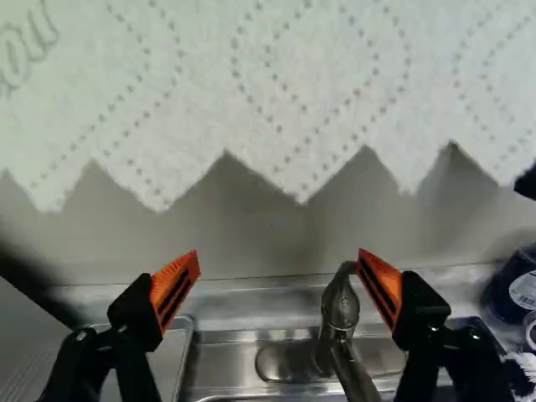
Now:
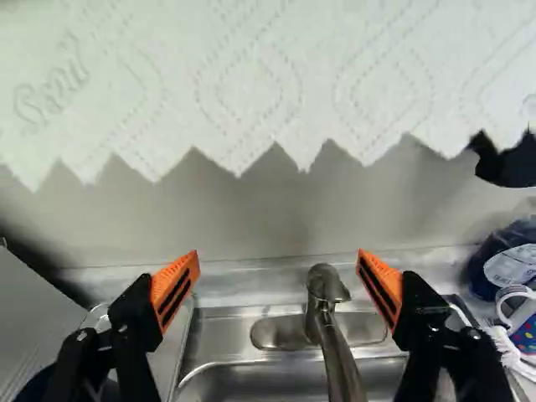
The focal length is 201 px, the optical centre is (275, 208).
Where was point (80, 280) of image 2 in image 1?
[69, 298]
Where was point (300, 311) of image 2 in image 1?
[310, 336]
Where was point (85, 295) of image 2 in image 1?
[73, 314]
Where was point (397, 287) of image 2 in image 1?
on the gripper
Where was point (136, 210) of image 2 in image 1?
[134, 225]
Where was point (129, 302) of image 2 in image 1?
on the gripper
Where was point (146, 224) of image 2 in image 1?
[144, 240]
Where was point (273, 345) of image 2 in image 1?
[280, 377]
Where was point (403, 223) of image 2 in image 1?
[422, 240]
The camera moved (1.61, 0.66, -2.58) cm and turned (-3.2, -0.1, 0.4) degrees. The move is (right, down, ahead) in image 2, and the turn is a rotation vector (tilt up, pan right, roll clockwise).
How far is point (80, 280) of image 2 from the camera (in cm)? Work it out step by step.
Match in image 1: (69, 298)
Lens distortion: too large to triangulate
Estimated depth: about 41.6 cm
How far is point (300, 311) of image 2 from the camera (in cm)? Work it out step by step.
Match in image 1: (310, 336)
Lens distortion: small
Corrected for the turn = (310, 336) rotated by (3.2, 0.1, -0.4) degrees = (310, 321)
Disparity in x = 310 - 300 = 10 px
Pixels from centre = 310 - 275 = 35 px
Depth = (focal length * move right - pixels from centre * move ahead) / disparity = (201 * 1.61 - 35 * (-2.58)) / 10 = (323.61 - (-90.3)) / 10 = 413.91 / 10 = 41.4 cm
